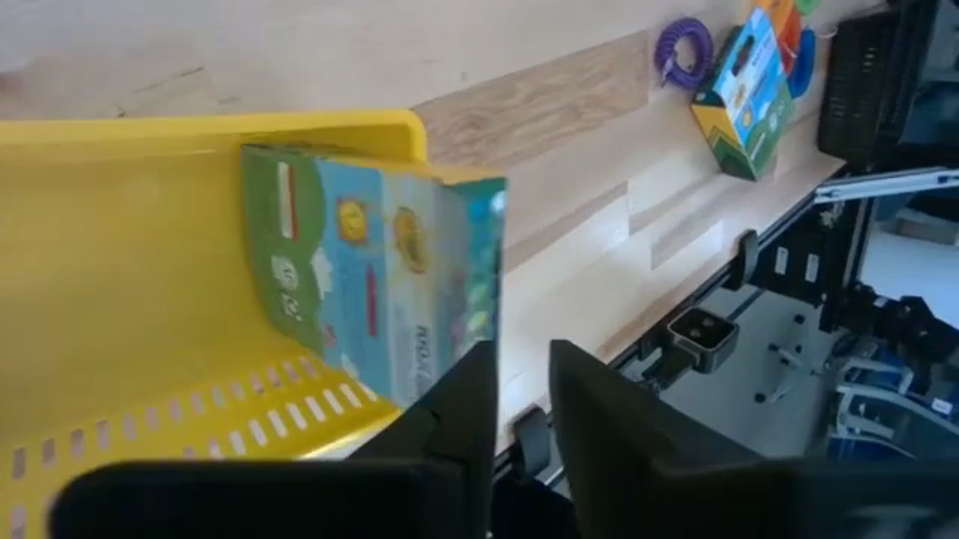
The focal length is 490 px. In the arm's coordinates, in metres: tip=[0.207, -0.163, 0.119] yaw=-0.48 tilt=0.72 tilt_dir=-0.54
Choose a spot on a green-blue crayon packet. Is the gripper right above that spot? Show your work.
Green-blue crayon packet: at (381, 277)
Where the gripper would land: (303, 234)
Offset right in the image: about -0.011 m, after correcting for the viewing angle (in raw pixels, the point is right of the landing spot)
Offset up in the image: about 0.010 m, after correcting for the viewing angle (in raw pixels, the point is below the landing spot)
Image right, in the arm's axes = (cos(yaw), sin(yaw)) = (cos(-0.48), sin(-0.48)) = (0.887, -0.462)
Image up, in the arm's axes = (-sin(yaw), cos(yaw)) = (0.462, 0.887)
Move = offset right * image right + offset up * image up = -0.011 * (0.887, -0.462) + 0.010 * (0.462, 0.887) = (-0.005, 0.014) m
New position = tip + move = (0.207, -0.163) + (-0.005, 0.014) = (0.202, -0.149) m
Length of the move = sqrt((-0.005)^2 + 0.014^2) = 0.015 m
Lined up (within 0.02 m)? 0.015 < 0.02, so yes
